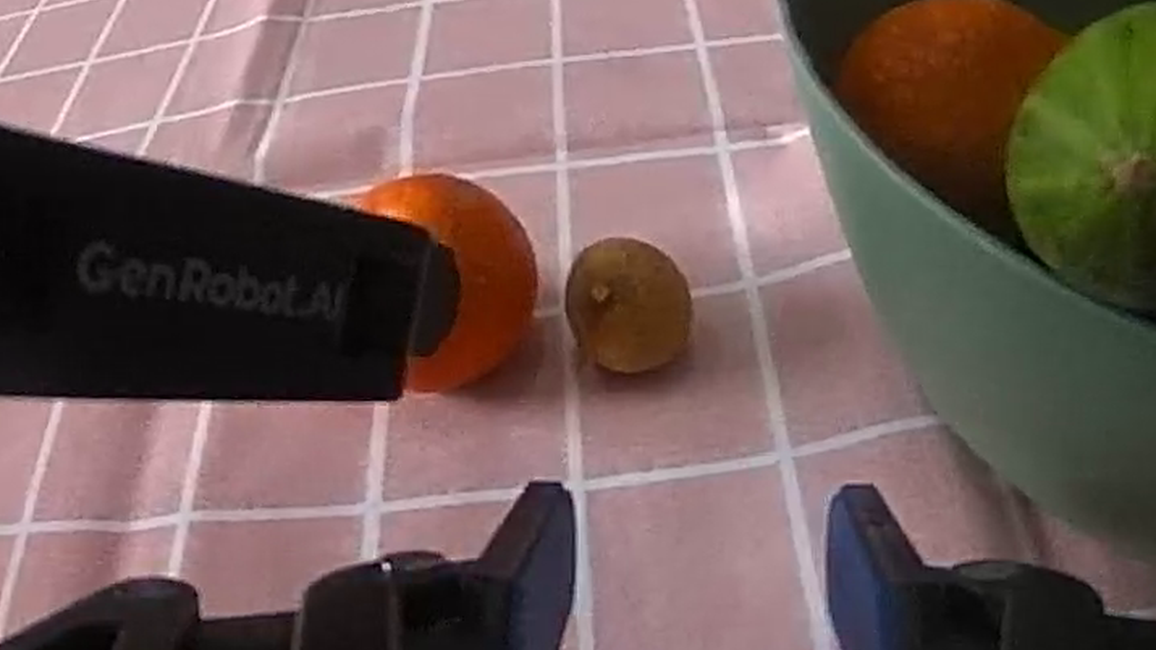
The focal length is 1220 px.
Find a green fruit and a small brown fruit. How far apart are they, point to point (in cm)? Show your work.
Green fruit: pixel (1148, 167), depth ~ 10.4 cm
Small brown fruit: pixel (628, 306), depth ~ 22.2 cm
Difference in the image plane ~ 5.8 cm
Depth difference = 22.2 - 10.4 = 11.8 cm
Distance = sqrt(difference in the image plane**2 + depth difference**2) = sqrt(5.8**2 + 11.8**2) = 13.1 cm
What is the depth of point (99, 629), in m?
0.078
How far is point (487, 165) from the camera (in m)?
0.286
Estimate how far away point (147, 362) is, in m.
0.092
